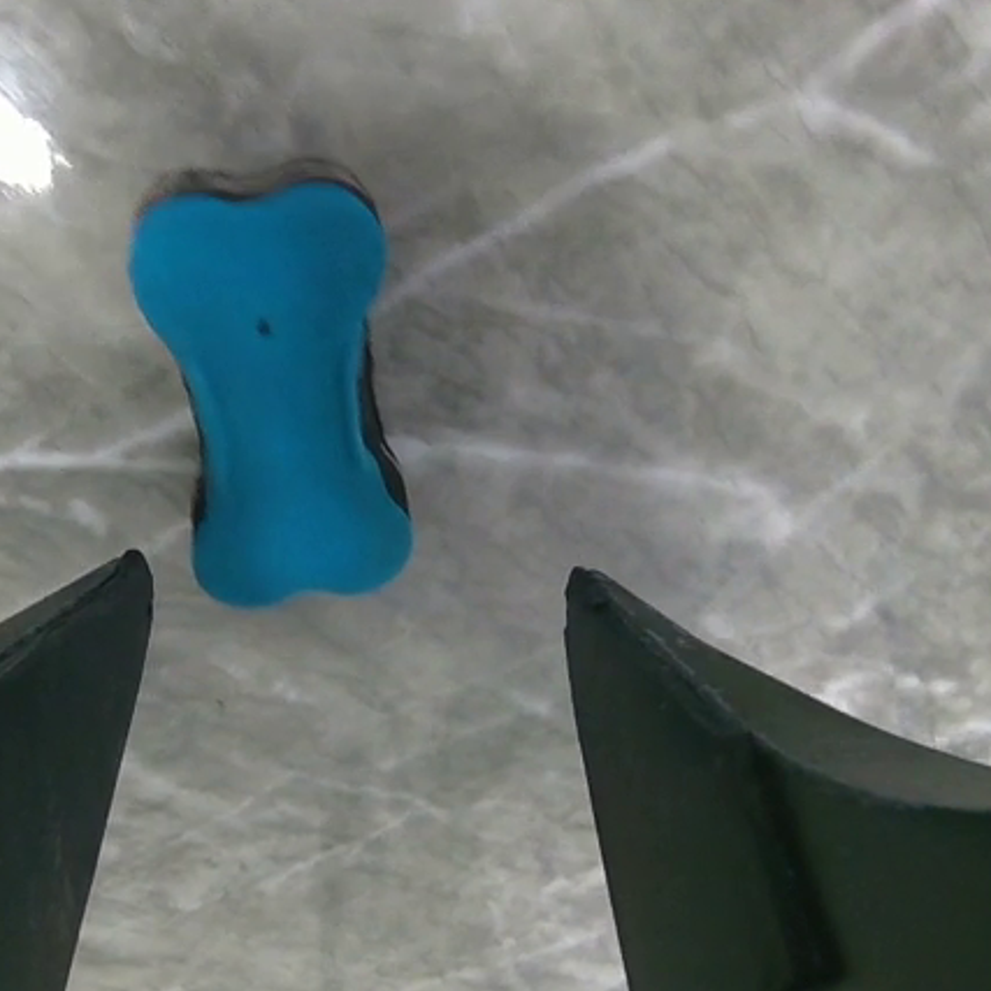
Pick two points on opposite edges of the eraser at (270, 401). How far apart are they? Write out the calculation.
Actual span: about 7.2 cm
Edges: (250, 169), (288, 597)
Span in pixels = sqrt((288 - 250)^2 + (597 - 169)^2) = 430 px
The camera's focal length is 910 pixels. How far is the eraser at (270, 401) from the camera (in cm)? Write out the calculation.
Depth = focal length * actual span / span in pixels = 910 * 7.2 / 430 = 15.2 cm
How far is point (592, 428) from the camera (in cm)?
17.5
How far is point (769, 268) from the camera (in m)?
0.162
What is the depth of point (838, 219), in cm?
15.8
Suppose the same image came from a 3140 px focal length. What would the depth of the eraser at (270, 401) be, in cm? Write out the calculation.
Depth = focal length * actual span / span in pixels = 3140 * 7.2 / 430 = 52.6 cm
